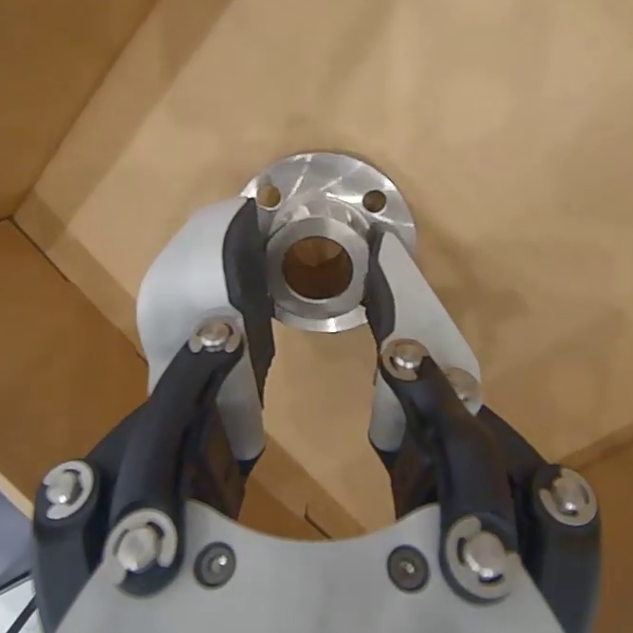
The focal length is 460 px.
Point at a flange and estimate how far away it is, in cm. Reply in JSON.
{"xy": [319, 204], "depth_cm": 13.7}
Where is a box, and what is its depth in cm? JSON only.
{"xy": [572, 44], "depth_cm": 11.9}
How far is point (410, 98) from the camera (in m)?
0.13
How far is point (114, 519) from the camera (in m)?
0.07
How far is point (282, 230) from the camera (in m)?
0.14
